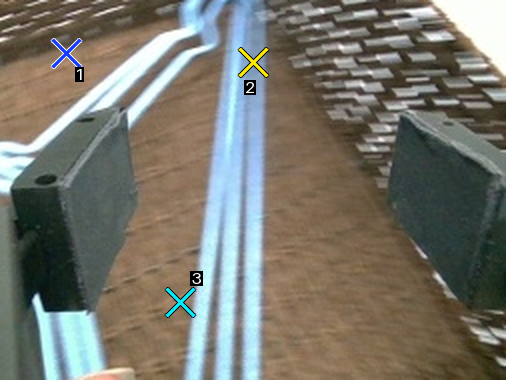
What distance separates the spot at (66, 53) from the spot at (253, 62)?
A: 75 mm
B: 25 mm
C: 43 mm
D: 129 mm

D: 129 mm

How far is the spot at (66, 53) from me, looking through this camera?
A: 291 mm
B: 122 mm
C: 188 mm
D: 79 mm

A: 291 mm

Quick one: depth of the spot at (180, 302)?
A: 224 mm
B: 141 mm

A: 224 mm

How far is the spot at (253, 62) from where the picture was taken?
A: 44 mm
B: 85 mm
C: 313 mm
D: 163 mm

C: 313 mm

